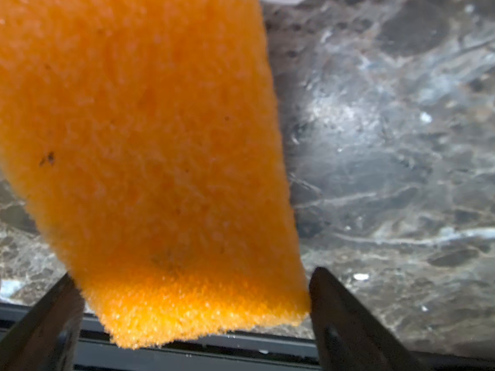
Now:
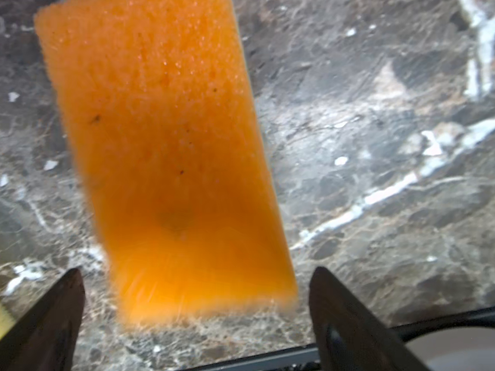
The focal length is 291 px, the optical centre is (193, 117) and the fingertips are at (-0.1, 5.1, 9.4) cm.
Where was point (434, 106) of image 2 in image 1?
out of view
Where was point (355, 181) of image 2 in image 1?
out of view
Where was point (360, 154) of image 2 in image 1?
out of view
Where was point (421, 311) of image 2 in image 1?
[489, 350]
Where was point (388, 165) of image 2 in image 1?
out of view
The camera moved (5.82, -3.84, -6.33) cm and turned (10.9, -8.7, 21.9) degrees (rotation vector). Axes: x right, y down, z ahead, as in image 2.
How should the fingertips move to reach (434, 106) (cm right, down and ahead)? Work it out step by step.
Match in image 1: out of view, so can't triangulate
Depth ≈ 12.4 cm
Right of the camera = (x - centre x) × depth / focal length = (434 - 193) × 12.4 / 291 = 10.3 cm
Down from the camera = (y - centre y) × depth / focal length = (106 - 117) × 12.4 / 291 = -0.5 cm
Offset = (right, down, depth) - fingertips = (10.3, -0.5, 12.4) - (-0.1, 5.1, 9.4) = (10.4, -5.6, 3.0) cm
Between the fingers? no
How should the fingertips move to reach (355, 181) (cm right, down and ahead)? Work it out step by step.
Match in image 1: out of view, so can't triangulate
Depth ≈ 13.5 cm
Right of the camera ≈ 7.5 cm
Down from the camera ≈ 2.8 cm
Offset = (right, down, depth) - fingertips = (7.5, 2.8, 13.5) - (-0.1, 5.1, 9.4) = (7.6, -2.3, 4.1) cm
Between the fingers? no
